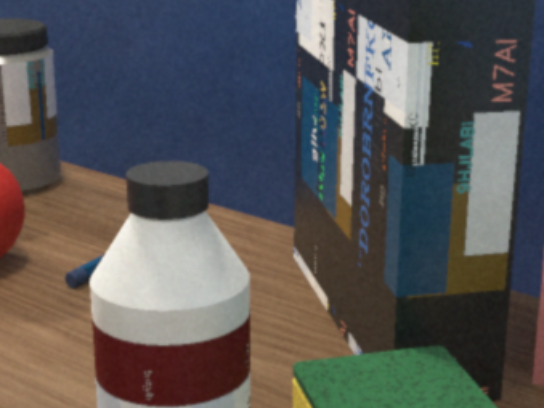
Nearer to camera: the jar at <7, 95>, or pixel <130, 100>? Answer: jar at <7, 95>
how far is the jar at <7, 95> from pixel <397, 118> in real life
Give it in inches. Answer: 15.3
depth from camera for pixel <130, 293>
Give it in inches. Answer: 15.5
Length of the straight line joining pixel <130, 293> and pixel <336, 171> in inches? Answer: 8.2
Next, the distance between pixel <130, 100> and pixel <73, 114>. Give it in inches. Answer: 3.4
